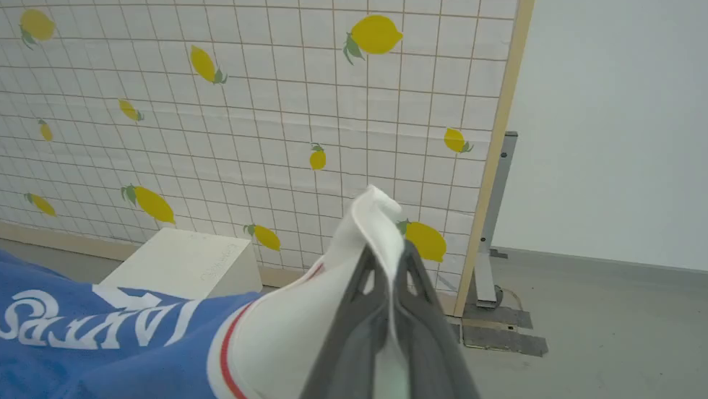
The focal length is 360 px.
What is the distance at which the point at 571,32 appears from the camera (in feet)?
1.842

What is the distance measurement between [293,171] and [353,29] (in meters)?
0.252

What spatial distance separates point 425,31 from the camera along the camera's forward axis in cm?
46.2

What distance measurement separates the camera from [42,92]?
2.202 feet

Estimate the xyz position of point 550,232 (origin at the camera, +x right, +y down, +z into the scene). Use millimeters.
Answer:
(434, 73, 761)

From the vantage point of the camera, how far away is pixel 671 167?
24.61 inches

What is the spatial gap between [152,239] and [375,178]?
1.634 ft

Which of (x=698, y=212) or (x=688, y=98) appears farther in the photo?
(x=698, y=212)

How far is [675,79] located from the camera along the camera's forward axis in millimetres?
554

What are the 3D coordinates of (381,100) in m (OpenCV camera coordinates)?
(0.040, -0.144, 0.524)

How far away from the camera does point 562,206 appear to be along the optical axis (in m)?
0.722

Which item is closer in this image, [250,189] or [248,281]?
[250,189]

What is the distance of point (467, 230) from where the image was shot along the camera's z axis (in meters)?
0.600

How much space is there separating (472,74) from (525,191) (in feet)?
1.166

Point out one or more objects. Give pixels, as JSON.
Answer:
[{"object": "garment", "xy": [96, 369]}]

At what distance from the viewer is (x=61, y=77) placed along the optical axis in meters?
0.645

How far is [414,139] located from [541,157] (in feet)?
1.011

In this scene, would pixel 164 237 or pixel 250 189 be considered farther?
pixel 164 237
